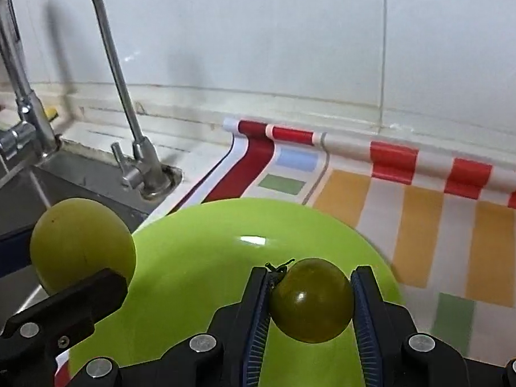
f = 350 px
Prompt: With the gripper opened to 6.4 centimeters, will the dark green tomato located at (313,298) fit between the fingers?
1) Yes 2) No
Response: 1) Yes

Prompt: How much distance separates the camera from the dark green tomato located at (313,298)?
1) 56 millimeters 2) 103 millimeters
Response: 2) 103 millimeters

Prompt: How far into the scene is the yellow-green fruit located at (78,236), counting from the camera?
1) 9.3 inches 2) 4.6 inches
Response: 2) 4.6 inches

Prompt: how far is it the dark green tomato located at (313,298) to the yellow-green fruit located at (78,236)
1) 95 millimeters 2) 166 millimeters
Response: 1) 95 millimeters

